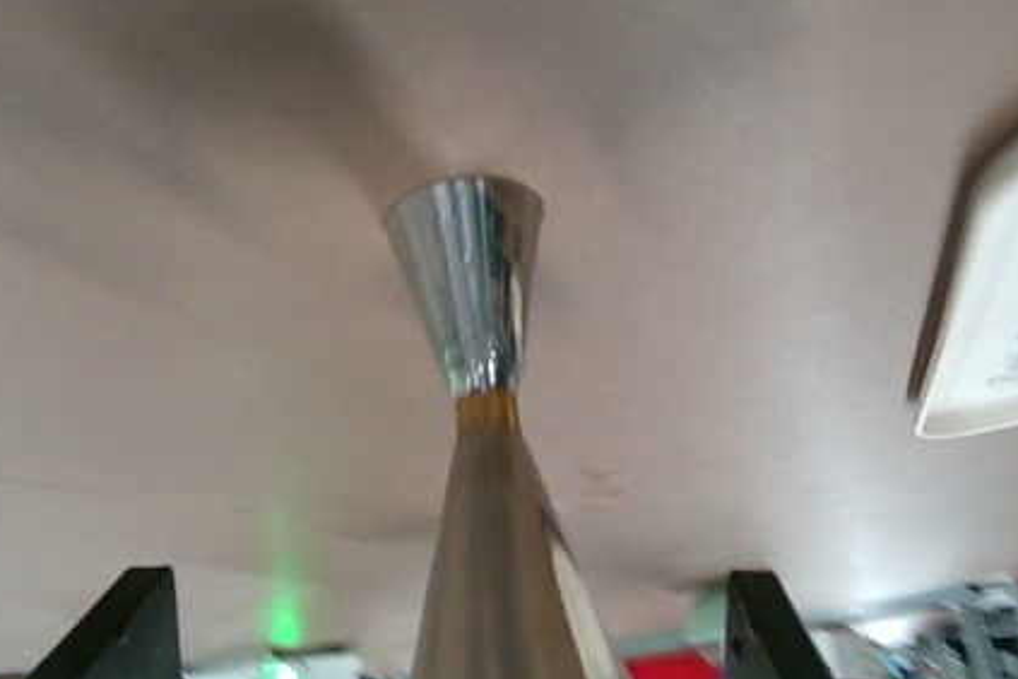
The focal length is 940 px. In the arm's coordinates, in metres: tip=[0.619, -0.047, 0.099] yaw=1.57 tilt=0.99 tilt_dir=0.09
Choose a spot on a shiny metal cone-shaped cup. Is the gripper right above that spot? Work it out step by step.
Shiny metal cone-shaped cup: at (511, 624)
Going straight down, the gripper lands at: (451, 625)
Offset right in the picture ~ 0.011 m
Offset up in the picture ~ 0.008 m
Picture right, in the arm's axes = (cos(yaw), sin(yaw)) = (cos(1.57), sin(1.57)) = (0.001, 1.000)
Picture up, in the arm's axes = (-sin(yaw), cos(yaw)) = (-1.000, 0.001)
Move = offset right * picture right + offset up * picture up = 0.011 * (0.001, 1.000) + 0.008 * (-1.000, 0.001) = (-0.008, 0.011) m
Target = tip + move = (0.619, -0.047) + (-0.008, 0.011) = (0.611, -0.036) m
Distance to move = sqrt((-0.008)**2 + 0.011**2) = 0.014 m
Lined up (within 0.02 m)? 0.014 < 0.02, so yes
